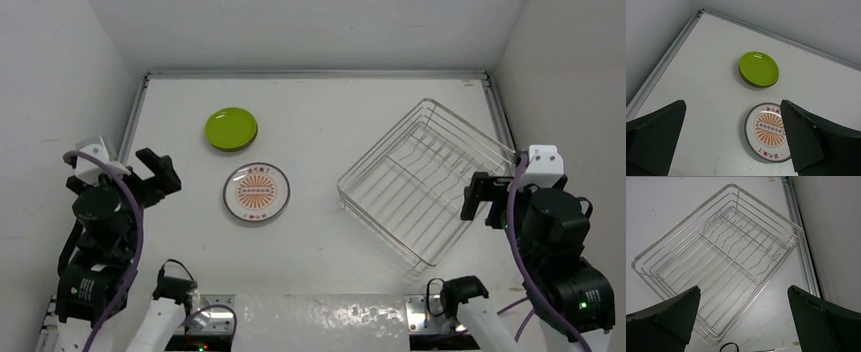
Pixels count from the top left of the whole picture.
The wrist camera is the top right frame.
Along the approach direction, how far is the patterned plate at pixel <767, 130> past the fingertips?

The patterned plate at pixel <767, 130> lies ahead of the gripper tips, along the gripper axis, by 0.120 meters.

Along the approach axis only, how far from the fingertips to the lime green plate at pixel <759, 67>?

Measured along the approach axis, the fingertips are short of the lime green plate at pixel <759, 67> by 0.340 meters.

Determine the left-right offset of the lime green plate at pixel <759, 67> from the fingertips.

The TCP must translate sideways to align with the lime green plate at pixel <759, 67>, by 0.083 meters to the right.

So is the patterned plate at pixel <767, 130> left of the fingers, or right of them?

To grasp the patterned plate at pixel <767, 130>, the jaws have to slide right.

